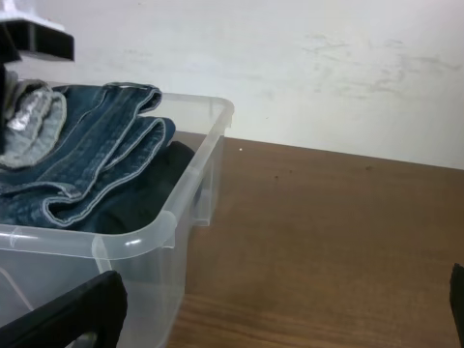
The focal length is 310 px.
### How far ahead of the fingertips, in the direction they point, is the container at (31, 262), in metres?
0.071 metres

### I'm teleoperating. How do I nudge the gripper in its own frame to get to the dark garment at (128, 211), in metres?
left 0.117 metres, then down 0.060 metres, then forward 0.141 metres

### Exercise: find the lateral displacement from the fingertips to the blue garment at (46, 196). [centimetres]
left 15.5 centimetres

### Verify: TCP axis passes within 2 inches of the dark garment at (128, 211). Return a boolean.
false

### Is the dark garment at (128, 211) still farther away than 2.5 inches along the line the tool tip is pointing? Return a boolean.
true

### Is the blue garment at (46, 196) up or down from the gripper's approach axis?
down

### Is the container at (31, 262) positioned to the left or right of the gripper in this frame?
left

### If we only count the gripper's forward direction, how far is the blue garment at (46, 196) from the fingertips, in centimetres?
11.2 centimetres

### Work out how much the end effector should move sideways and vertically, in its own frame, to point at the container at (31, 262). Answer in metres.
left 0.143 metres, then down 0.052 metres

